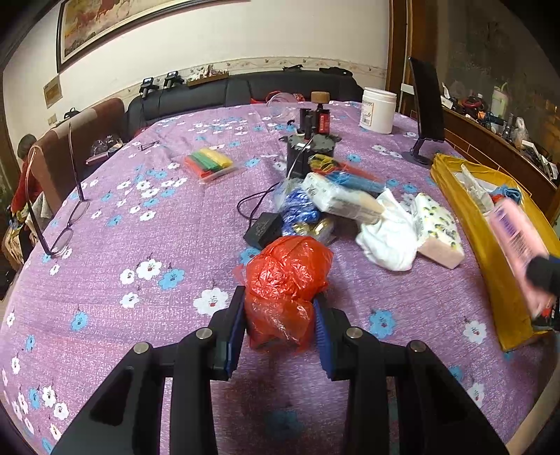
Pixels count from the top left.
> Figure out whether the spot at 404,281 or the spot at 256,301 is nearer the camera.
Options: the spot at 256,301 | the spot at 404,281
the spot at 256,301
> Figure out whether the spot at 265,219 or the spot at 434,107 is nearer the camera.
Options: the spot at 265,219 | the spot at 434,107
the spot at 265,219
> Figure out whether the spot at 213,77 or the spot at 352,127 is nearer the camera.
Options: the spot at 213,77 | the spot at 352,127
the spot at 352,127
> What's the depth of the spot at 402,162 in this frame?
Options: 5.8 in | 12.1 in
12.1 in
